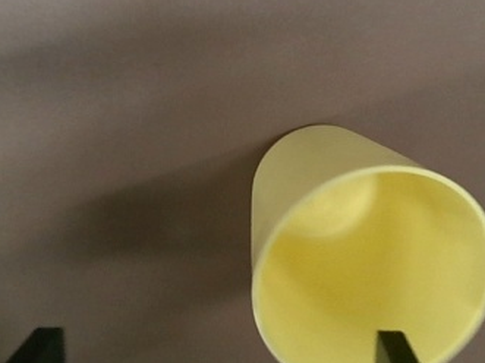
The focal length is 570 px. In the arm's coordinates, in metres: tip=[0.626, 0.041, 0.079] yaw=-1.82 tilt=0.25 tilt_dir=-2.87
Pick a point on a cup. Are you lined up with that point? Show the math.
Cup: pixel (368, 243)
Going straight down, the gripper lands at: (208, 213)
Error right in the picture ≈ 0.067 m
Error up in the picture ≈ -0.012 m
Picture right, in the arm's axes = (cos(yaw), sin(yaw)) = (cos(-1.82), sin(-1.82)) = (-0.247, -0.969)
Picture up, in the arm's axes = (-sin(yaw), cos(yaw)) = (0.969, -0.247)
Move = error right * picture right + error up * picture up = 0.067 * (-0.247, -0.969) + (-0.012) * (0.969, -0.247) = (-0.028, -0.062) m
Target = tip + move = (0.626, 0.041) + (-0.028, -0.062) = (0.598, -0.021) m
Distance to move = sqrt((-0.028)^2 + (-0.062)^2) = 0.068 m
Lined up (within 0.02 m)? 0.068 >= 0.02, so no
